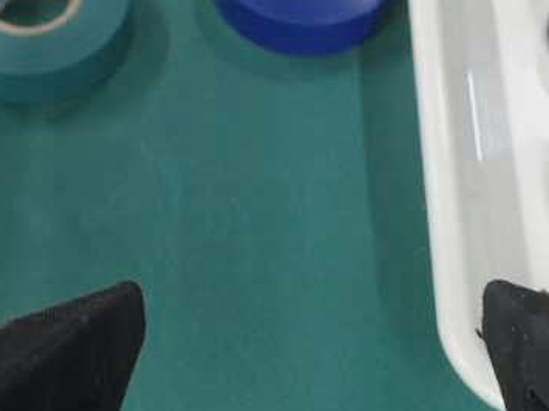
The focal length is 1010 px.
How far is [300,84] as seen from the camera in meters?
0.366

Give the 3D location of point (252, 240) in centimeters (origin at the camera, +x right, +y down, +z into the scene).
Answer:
(-0.7, 1.2, 33.5)

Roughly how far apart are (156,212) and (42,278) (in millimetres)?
43

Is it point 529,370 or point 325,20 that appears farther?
point 325,20

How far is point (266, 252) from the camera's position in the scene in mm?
333

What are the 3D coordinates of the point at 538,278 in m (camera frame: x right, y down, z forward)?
(0.088, 0.024, 0.329)

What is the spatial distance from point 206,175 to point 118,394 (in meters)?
0.205

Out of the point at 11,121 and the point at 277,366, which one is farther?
the point at 11,121

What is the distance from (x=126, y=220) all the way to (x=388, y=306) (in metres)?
0.092

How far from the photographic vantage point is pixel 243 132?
356 mm

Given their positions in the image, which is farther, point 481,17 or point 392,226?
point 481,17

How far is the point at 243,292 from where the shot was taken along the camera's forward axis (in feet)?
1.070

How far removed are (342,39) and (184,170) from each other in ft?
0.248

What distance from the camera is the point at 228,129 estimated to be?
356 mm

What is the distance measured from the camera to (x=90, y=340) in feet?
0.428

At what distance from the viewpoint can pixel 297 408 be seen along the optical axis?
30.8cm

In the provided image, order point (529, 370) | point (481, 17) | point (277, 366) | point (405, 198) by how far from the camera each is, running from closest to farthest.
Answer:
point (529, 370), point (277, 366), point (405, 198), point (481, 17)

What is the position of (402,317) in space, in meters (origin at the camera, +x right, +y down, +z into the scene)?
(0.042, 0.036, 0.324)

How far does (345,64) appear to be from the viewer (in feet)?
1.218

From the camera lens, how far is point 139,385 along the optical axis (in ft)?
1.016

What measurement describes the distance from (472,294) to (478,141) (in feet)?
0.271

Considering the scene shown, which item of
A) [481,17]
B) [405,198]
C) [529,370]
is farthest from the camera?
[481,17]

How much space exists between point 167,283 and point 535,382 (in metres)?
0.212
